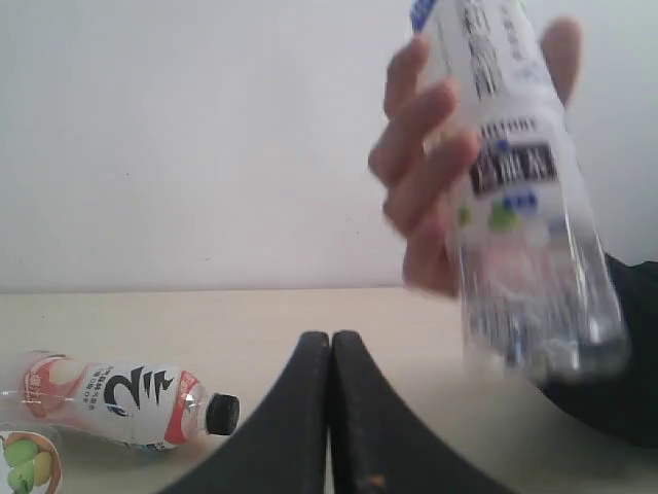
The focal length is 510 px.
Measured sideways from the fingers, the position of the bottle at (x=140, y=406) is 14.4 cm to the left.
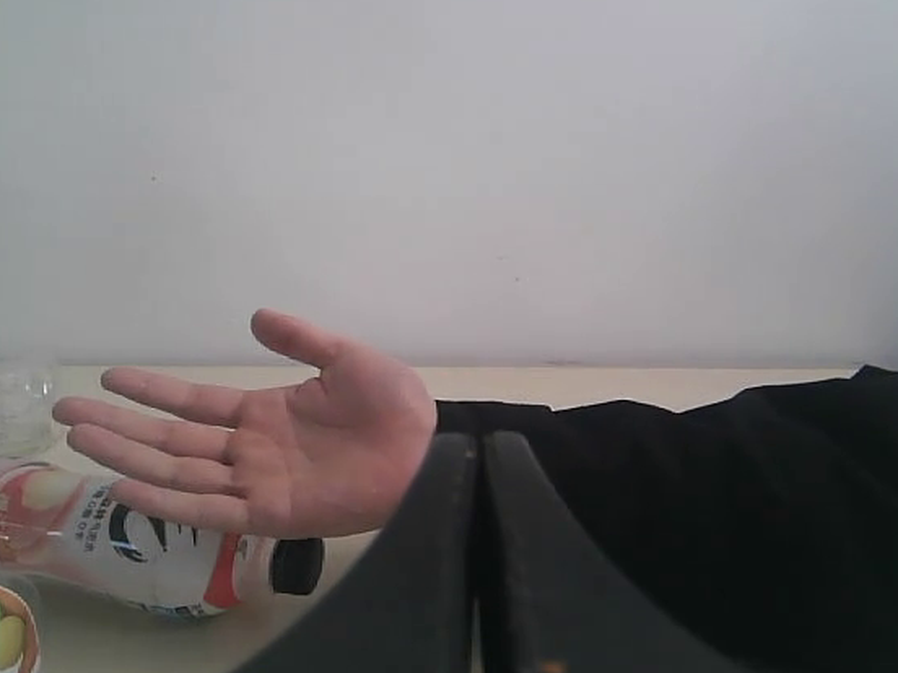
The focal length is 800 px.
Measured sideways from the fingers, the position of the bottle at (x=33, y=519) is 22.5 cm to the left.
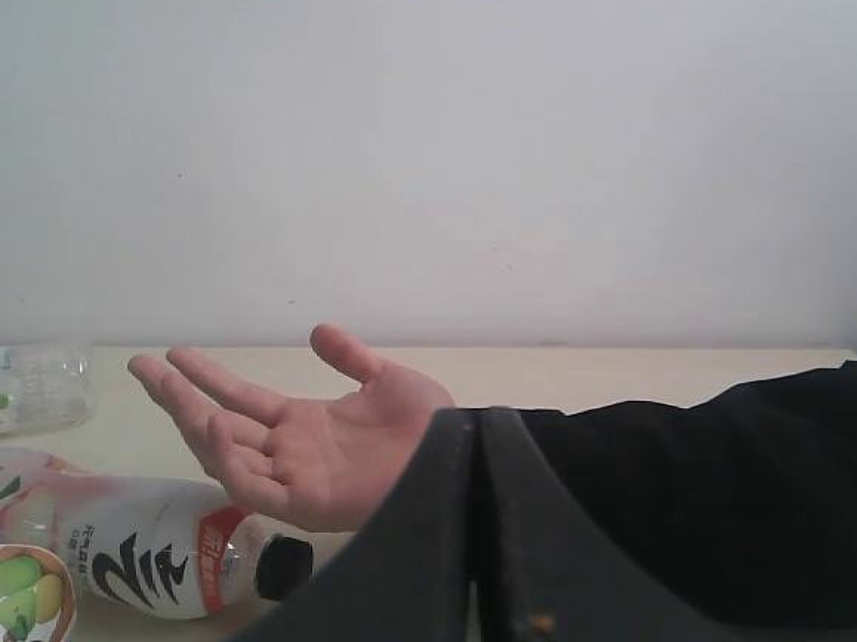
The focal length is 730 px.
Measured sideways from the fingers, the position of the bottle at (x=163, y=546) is 15.2 cm to the left.
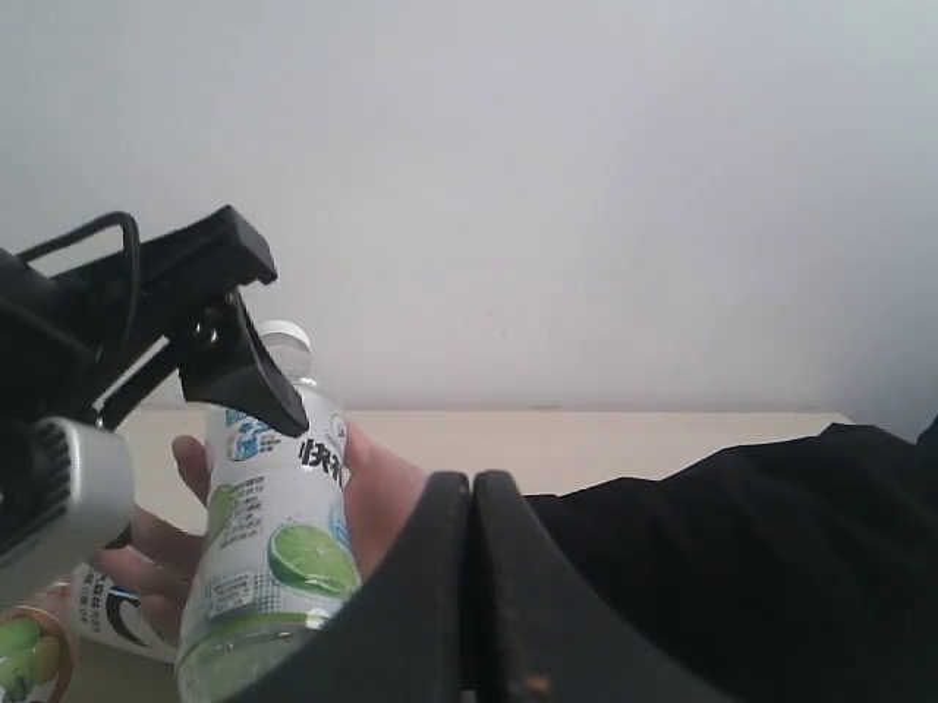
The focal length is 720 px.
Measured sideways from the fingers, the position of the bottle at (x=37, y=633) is 20.2 cm to the left.
